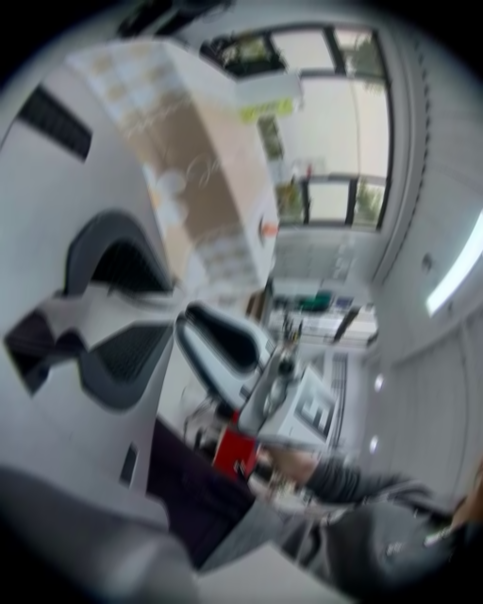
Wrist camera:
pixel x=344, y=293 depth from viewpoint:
3199 mm
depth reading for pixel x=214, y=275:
502 mm
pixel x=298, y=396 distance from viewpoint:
129 mm
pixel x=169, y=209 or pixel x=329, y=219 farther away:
Pixel x=329, y=219
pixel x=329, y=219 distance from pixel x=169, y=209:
3134 mm
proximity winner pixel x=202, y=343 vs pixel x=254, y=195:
Pixel x=202, y=343
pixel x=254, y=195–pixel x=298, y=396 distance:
547 mm
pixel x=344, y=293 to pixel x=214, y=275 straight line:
3850 mm
